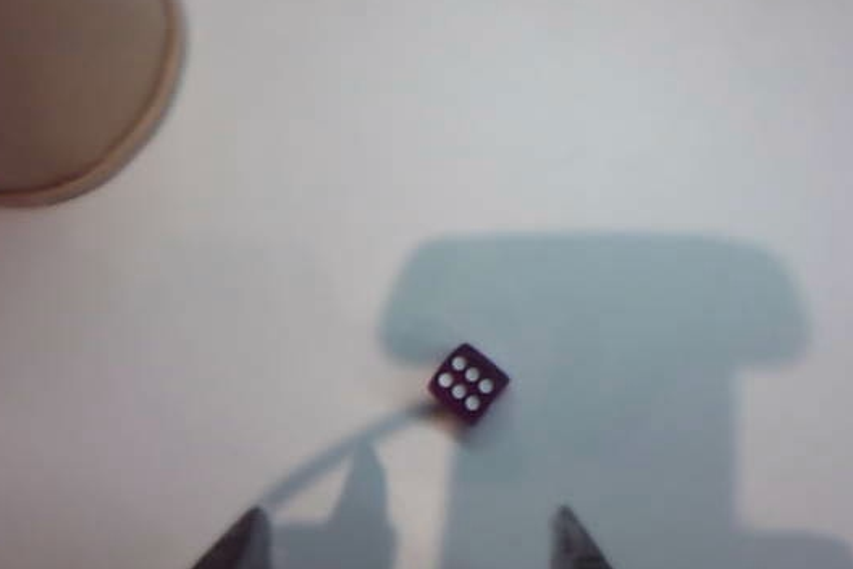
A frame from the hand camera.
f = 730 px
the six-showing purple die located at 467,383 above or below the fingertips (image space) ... above
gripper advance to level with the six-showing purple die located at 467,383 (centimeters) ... 4
